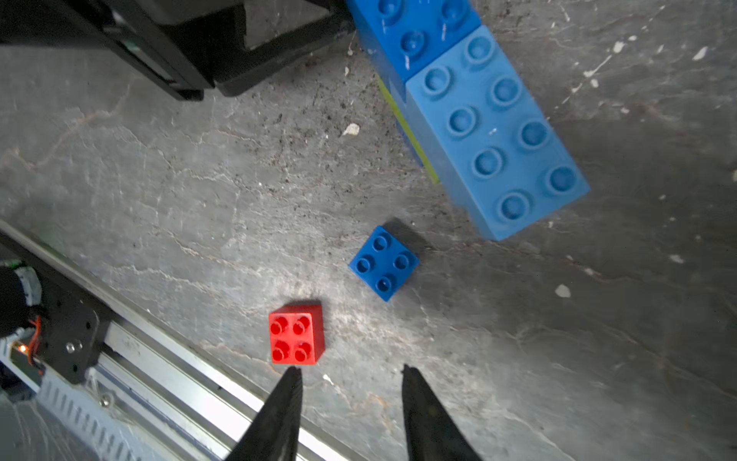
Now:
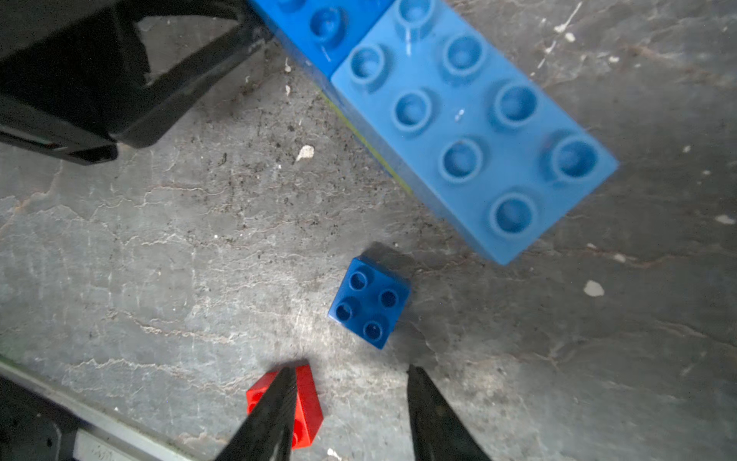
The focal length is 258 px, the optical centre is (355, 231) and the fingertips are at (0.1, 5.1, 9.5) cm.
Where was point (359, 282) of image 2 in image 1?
[379, 245]
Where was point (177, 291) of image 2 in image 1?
[217, 223]
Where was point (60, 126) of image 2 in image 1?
[187, 69]
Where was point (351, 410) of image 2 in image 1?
[349, 348]
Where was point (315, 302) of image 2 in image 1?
[336, 257]
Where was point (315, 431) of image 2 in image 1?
[317, 358]
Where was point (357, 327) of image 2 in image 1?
[372, 279]
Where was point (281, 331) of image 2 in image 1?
[303, 274]
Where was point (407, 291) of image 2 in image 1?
[416, 261]
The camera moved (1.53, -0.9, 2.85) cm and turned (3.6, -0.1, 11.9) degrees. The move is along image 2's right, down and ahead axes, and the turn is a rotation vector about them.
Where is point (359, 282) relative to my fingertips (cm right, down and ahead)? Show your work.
In image 1: (379, 245)
Lens distortion: small, but non-square pixels can throw off triangulation
Depth ≈ 12.7 cm
Right of the camera ≈ 0.2 cm
Down from the camera ≈ 2.3 cm
From the fingertips = (right, down, depth) - fingertips = (0.2, 2.3, 12.7) - (0.1, 5.1, 9.5) = (0.1, -2.8, 3.2) cm
Would the fingertips close on that exact spot? no
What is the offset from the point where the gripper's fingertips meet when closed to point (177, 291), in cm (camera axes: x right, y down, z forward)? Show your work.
In image 1: (217, 223)
Lens distortion: small
Corrected for the turn = (217, 223) rotated by (-3.6, 0.1, -11.9) degrees = (220, 268)
Parallax in x = 220 - 177 = 43 px
Pixels from centre = 220 - 355 = -135 px
Depth = (focal length * move right - pixels from centre * move ahead) / parallax = (258 * 1.53 - (-135) * 2.85) / 43 = (394.74 - (-384.75)) / 43 = 779.49 / 43 = 18.1 cm
Right of the camera ≈ -12.5 cm
Down from the camera ≈ 3.9 cm
From the fingertips = (right, down, depth) - fingertips = (-12.5, 3.9, 18.1) - (0.1, 5.1, 9.5) = (-12.6, -1.2, 8.6) cm
Would the fingertips close on that exact spot? no
